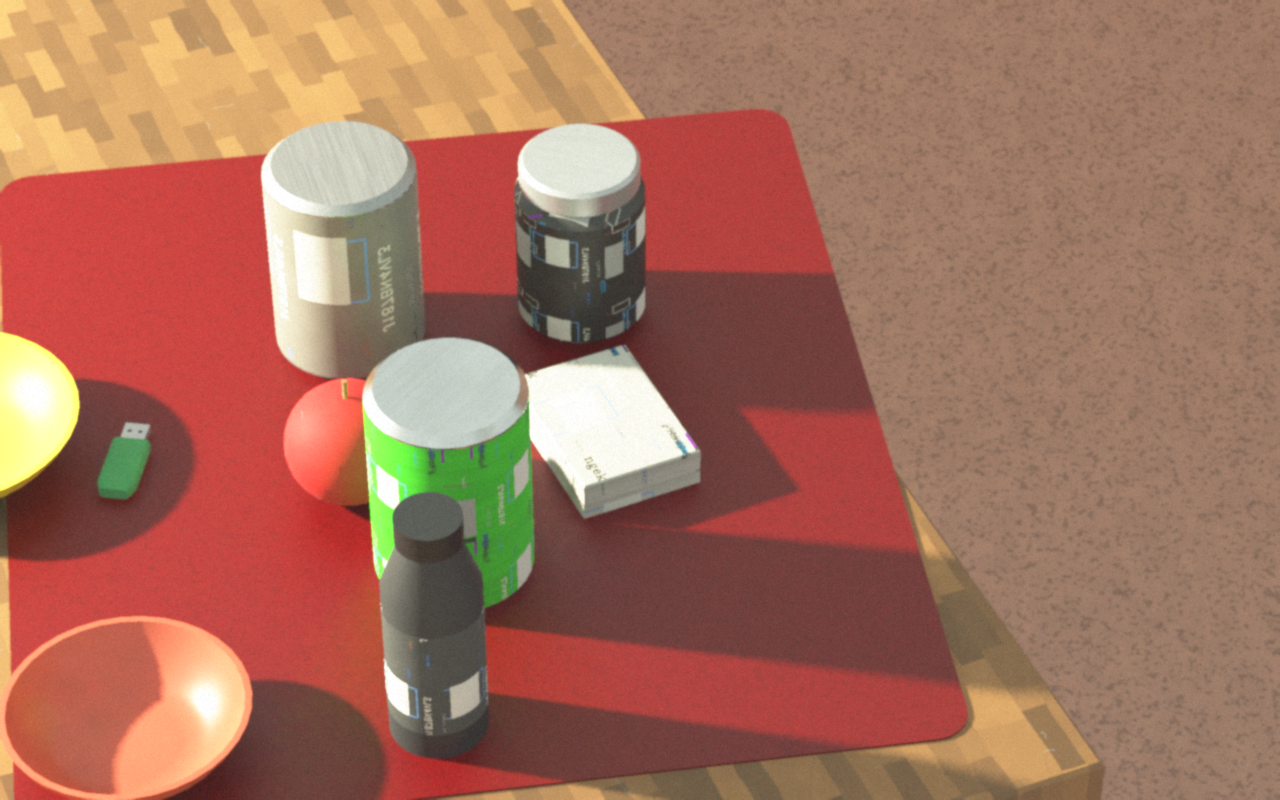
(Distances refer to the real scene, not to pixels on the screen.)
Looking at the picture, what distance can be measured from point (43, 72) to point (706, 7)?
1455 millimetres

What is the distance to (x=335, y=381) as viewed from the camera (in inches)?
65.05

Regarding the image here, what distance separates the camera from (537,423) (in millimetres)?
1682

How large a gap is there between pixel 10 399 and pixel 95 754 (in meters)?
0.241

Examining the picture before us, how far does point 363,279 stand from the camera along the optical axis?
168.7 centimetres

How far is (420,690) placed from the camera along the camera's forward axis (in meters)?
1.514

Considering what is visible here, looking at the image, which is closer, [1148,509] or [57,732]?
[57,732]

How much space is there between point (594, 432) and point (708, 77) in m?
1.595

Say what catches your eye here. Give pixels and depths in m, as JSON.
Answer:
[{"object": "USB stick", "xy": [125, 462], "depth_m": 1.676}, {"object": "box", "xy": [608, 432], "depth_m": 1.671}]

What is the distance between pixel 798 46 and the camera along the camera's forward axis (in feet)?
10.724

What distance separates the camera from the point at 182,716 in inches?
61.26

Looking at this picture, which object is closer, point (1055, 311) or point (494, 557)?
point (494, 557)

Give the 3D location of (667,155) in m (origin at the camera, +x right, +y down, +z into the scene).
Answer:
(0.015, -0.130, 1.869)

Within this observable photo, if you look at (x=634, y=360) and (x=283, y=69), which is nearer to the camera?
(x=634, y=360)

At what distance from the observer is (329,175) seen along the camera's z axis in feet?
5.500

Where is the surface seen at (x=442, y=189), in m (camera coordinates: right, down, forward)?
(-0.104, -0.111, 1.847)

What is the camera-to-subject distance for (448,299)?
1.779 meters

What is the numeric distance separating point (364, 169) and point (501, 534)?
208mm
